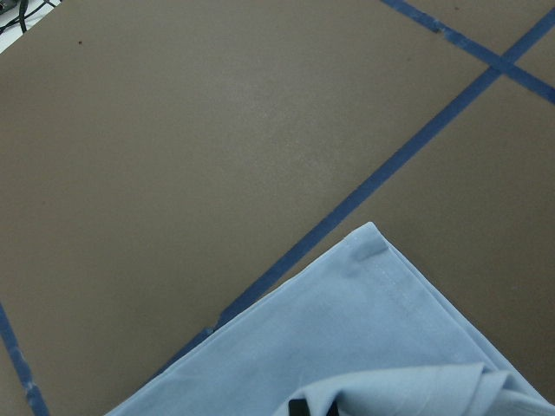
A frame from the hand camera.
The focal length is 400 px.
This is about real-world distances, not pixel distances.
Euclidean point [119, 275]–point [336, 69] = 22.7 cm
viewer distance to point [192, 279] = 27.9 cm
lens-to-point [299, 266] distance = 26.2 cm
point [270, 272] to point [299, 266] straight line = 2.0 cm
point [82, 116] depth from viewpoint = 36.9 cm
farther one between point [336, 69] and point [270, 272] = point [336, 69]
d(point [192, 279], point [82, 116]) = 20.2 cm
